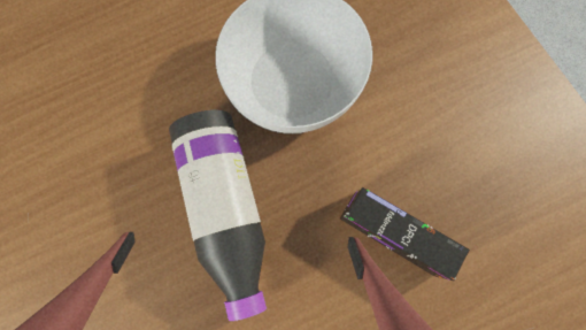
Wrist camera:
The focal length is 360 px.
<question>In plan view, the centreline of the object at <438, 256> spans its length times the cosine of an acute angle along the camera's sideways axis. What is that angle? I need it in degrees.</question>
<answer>~31 degrees</answer>
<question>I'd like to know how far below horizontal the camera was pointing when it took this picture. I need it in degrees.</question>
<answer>~78 degrees</answer>
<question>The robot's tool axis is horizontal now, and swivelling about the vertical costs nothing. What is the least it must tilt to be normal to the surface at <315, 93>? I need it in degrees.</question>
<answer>~90 degrees</answer>
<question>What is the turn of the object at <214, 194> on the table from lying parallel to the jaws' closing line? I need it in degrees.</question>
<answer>~73 degrees</answer>
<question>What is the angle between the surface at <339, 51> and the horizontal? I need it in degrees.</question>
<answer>~47 degrees</answer>
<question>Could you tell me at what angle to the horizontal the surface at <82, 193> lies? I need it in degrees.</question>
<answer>~0 degrees</answer>
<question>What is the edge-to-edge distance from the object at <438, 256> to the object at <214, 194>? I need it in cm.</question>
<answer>~6.6 cm</answer>
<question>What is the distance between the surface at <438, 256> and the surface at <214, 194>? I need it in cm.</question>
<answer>~17.4 cm</answer>
